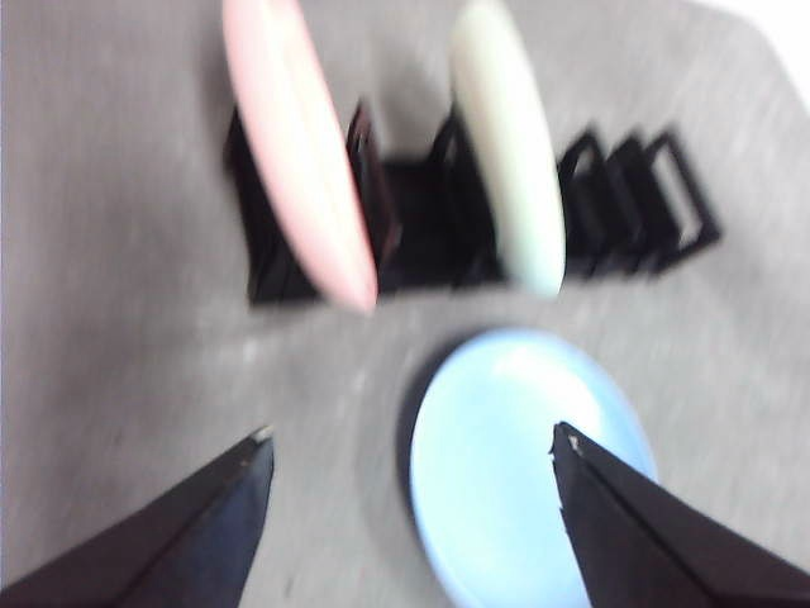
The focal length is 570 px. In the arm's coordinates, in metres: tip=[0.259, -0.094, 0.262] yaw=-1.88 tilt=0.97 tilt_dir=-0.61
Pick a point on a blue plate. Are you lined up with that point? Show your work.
Blue plate: pixel (485, 497)
Spot straight below the gripper: (241, 577)
Error right in the picture ≈ 0.155 m
Error up in the picture ≈ 0.056 m
Picture right, in the arm's axes = (cos(yaw), sin(yaw)) = (cos(-1.88), sin(-1.88)) = (-0.304, -0.953)
Picture up, in the arm's axes = (-sin(yaw), cos(yaw)) = (0.953, -0.304)
Move = error right × picture right + error up × picture up = 0.155 × (-0.304, -0.953) + 0.056 × (0.953, -0.304) = (0.006, -0.165) m
Target = tip + move = (0.259, -0.094) + (0.006, -0.165) = (0.265, -0.259) m
Length of the move = √(0.006² + (-0.165)²) = 0.165 m
Lined up (within 0.02 m)? 0.165 ≥ 0.02, so no
